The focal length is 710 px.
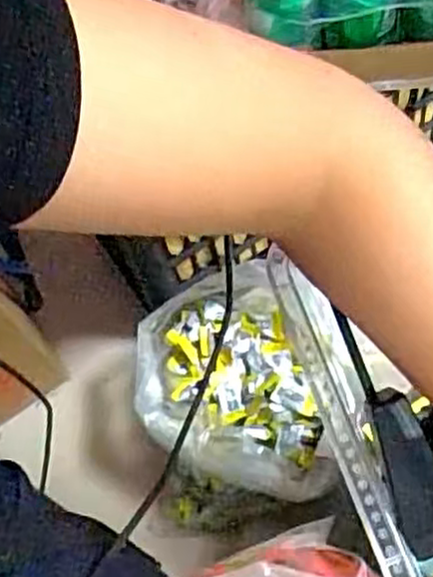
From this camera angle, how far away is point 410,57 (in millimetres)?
595

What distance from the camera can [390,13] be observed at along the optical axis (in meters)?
0.566

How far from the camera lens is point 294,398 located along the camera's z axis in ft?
2.267

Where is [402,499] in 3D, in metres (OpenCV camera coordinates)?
(0.079, 0.089, 0.300)

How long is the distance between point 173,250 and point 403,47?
1.039ft

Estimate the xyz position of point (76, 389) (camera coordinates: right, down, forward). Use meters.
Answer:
(-0.160, 0.115, 0.859)

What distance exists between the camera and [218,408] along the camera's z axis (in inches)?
27.49

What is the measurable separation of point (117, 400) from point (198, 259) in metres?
0.201

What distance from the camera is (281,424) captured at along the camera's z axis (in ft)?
2.258

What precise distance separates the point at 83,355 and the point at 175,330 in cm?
16.8

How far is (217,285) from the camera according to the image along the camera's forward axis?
0.736 meters

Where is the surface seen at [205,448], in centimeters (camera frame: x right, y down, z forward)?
(-0.9, 15.0, 69.0)

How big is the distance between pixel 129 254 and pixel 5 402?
8.13 inches

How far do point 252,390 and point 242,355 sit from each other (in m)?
0.037

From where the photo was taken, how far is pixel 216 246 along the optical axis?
0.780 m

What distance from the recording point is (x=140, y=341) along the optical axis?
0.729m

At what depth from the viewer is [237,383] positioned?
706 millimetres
